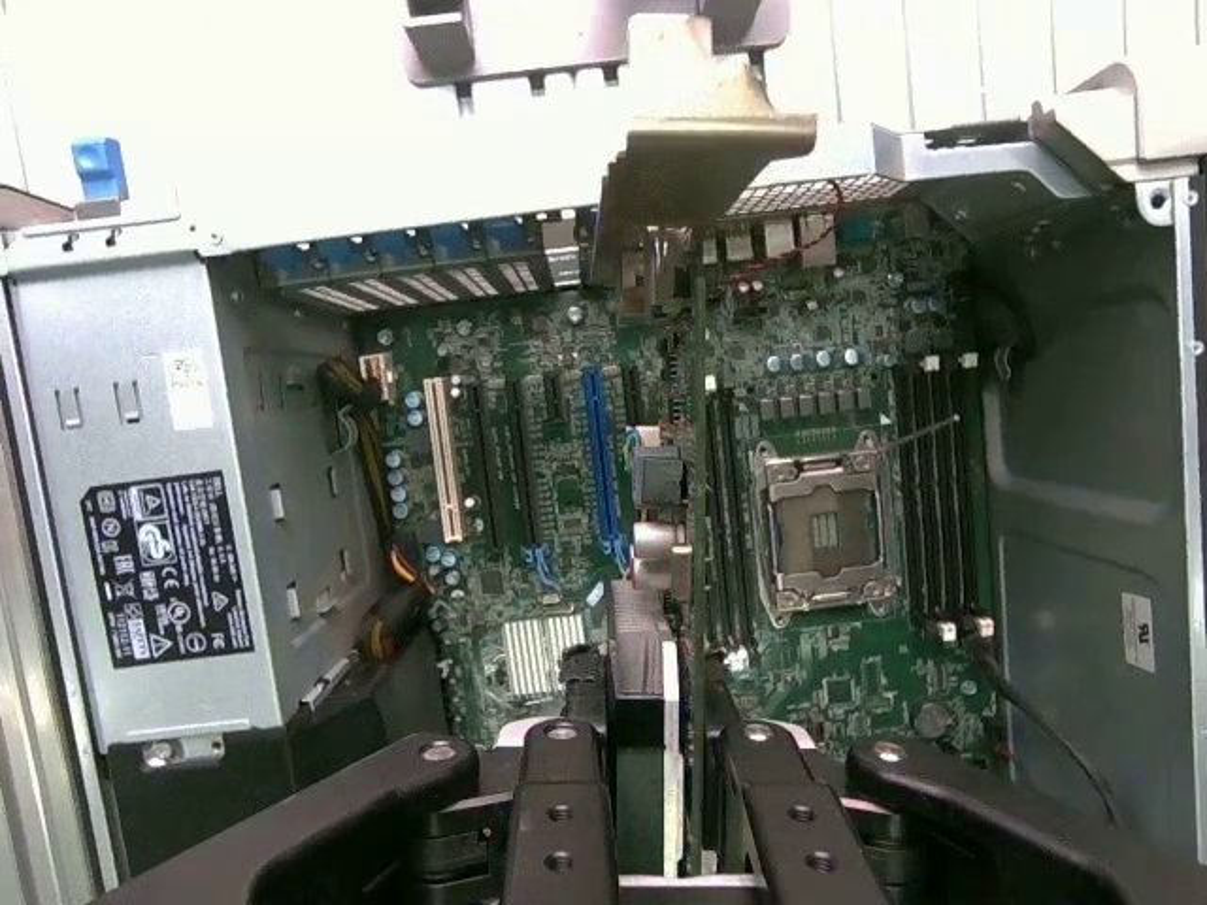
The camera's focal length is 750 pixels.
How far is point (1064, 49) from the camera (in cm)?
39.7
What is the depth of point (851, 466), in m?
0.397
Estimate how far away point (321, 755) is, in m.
0.272
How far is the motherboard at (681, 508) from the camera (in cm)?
40.4
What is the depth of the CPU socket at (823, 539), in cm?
40.7
